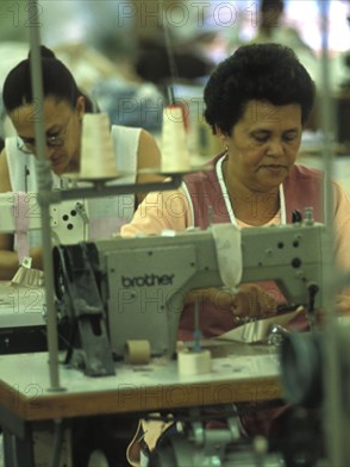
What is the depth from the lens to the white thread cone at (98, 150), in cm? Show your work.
Opposite edges: (96, 113), (97, 179)
Physical size parallel to the image plane ~ 14.8 cm
Size in pixels = sqrt((97 - 96)**2 + (179 - 113)**2) = 66 px
Focal length ~ 2230 px
Distance = focal length * physical size / size in pixels = 2230 * 14.8 / 66 = 500.1 cm
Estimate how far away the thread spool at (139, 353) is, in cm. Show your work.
Opposite edges: (126, 352), (151, 352)
Physical size parallel to the image plane ~ 5.6 cm
Size in pixels = 151 - 126 = 25 px
Distance = focal length * physical size / size in pixels = 2230 * 5.6 / 25 = 499.5 cm
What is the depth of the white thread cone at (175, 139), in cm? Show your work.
Opposite edges: (174, 105), (175, 173)
Physical size parallel to the image plane ~ 15.5 cm
Size in pixels = sqrt((175 - 174)**2 + (173 - 105)**2) = 68 px
Distance = focal length * physical size / size in pixels = 2230 * 15.5 / 68 = 508.3 cm
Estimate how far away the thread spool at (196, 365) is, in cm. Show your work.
Opposite edges: (177, 363), (211, 363)
Physical size parallel to the image plane ~ 7.6 cm
Size in pixels = 211 - 177 = 34 px
Distance = focal length * physical size / size in pixels = 2230 * 7.6 / 34 = 498.5 cm
